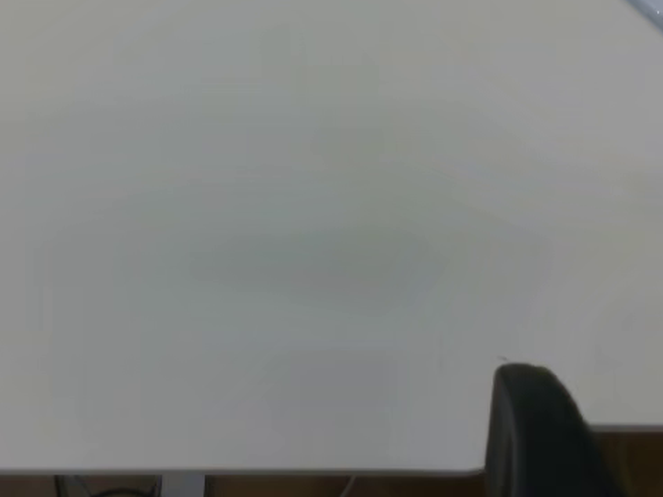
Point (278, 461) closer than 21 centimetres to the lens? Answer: no
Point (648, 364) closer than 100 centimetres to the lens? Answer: yes
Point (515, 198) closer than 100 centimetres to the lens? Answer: yes
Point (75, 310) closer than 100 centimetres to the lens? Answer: yes
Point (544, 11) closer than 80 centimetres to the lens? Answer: yes
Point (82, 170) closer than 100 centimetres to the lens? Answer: yes
